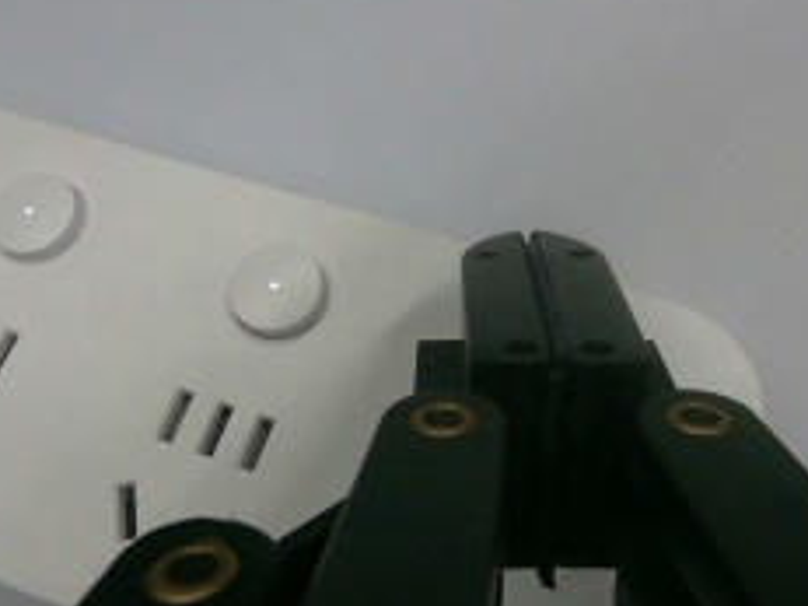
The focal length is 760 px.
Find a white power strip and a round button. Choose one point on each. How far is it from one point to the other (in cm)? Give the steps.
White power strip: at (78, 338), depth ≈ 11.2 cm
Round button: at (274, 288), depth ≈ 11.3 cm
Difference across the image ≈ 3.0 cm
Depth difference = 11.3 - 11.2 = 0.1 cm
Straight-line distance = sqrt(difference across the image^2 + depth difference^2) = sqrt(3.0^2 + 0.1^2) = 3.0 cm
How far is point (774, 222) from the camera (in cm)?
15.2
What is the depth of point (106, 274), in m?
0.116
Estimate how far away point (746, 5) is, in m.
0.172
